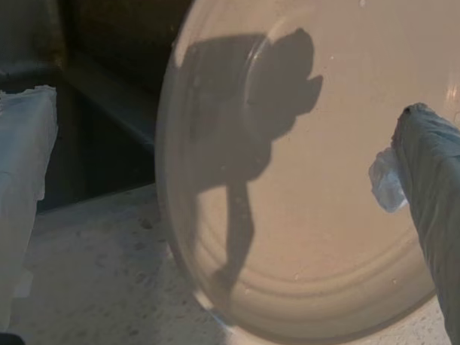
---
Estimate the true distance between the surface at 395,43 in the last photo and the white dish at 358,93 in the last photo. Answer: Somewhere around 2.7 centimeters.
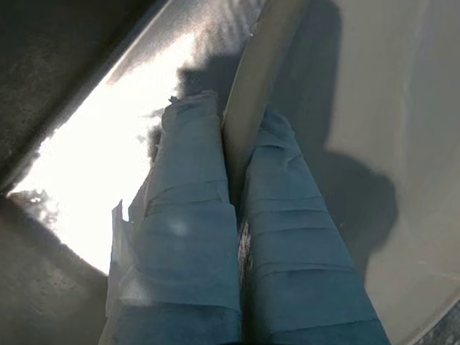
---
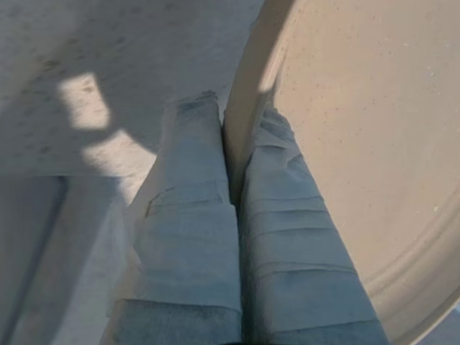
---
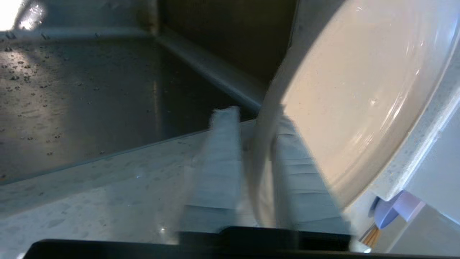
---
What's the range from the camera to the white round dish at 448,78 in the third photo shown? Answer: I'd estimate 22.2 centimeters.
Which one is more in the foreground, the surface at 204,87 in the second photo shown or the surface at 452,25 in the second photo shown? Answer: The surface at 452,25 in the second photo shown is in front.
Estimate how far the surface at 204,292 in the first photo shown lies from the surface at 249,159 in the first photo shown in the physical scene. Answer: That's roughly 5.5 centimeters.
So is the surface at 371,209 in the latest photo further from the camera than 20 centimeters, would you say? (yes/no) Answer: yes
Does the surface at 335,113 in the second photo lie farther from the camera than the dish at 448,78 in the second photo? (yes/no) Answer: no
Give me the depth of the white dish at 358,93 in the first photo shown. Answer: Roughly 21.2 centimeters from the viewpoint.
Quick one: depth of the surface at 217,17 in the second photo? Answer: It's 43.5 centimeters away.
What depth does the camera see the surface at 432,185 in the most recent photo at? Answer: That's 24.4 centimeters.
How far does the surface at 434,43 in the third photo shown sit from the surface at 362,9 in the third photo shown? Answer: They're about 5.4 centimeters apart.
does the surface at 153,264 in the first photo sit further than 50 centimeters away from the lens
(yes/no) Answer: no
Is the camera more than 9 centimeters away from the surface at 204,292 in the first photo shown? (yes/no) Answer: yes
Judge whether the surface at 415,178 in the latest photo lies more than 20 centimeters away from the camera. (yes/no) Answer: yes
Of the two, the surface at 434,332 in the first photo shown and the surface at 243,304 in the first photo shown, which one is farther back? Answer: Probably the surface at 434,332 in the first photo shown.
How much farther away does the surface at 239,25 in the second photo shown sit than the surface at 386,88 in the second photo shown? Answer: 24.6 centimeters more distance.
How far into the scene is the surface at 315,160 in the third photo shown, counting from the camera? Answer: 18.6 centimeters from the camera.
